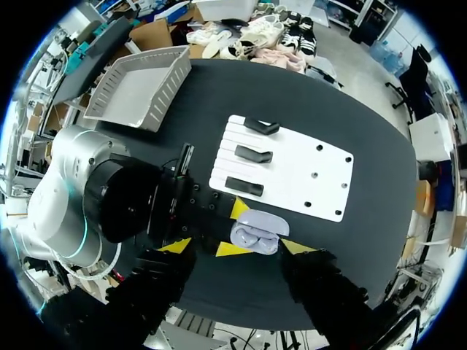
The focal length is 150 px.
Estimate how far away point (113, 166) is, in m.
0.090
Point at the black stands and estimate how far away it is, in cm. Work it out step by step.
Position in the image: (252, 154)
Endpoints: (235, 151), (271, 159)
Size in pixels = √((271 - 235)² + (159 - 151)²) = 37 px
Physical size ≈ 6.6 cm
Distance = focal length · physical size / size in pixels = 150 · 6.6 / 37 = 26.8 cm
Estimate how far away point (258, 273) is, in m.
0.296
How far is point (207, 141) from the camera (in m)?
0.316
